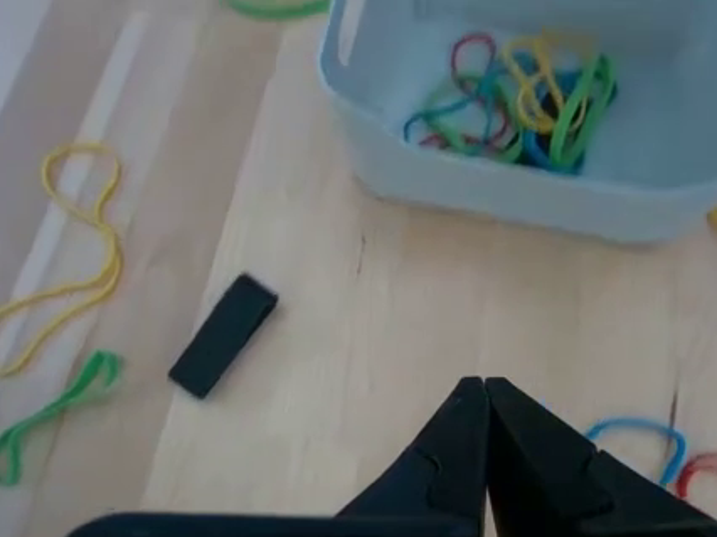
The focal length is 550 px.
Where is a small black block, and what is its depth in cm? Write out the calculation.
Location: (224, 335)
Edge pixels: (184, 387), (261, 283)
Apparent size = √((261 − 184)² + (387 − 283)²) = 129 px
True size ≈ 5.9 cm
Distance from the camera = focal length × true size ÷ apparent size = 550 × 5.9 ÷ 129 = 25.2 cm
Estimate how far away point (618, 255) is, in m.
0.284
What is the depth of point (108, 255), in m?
0.274
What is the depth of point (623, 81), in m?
0.313
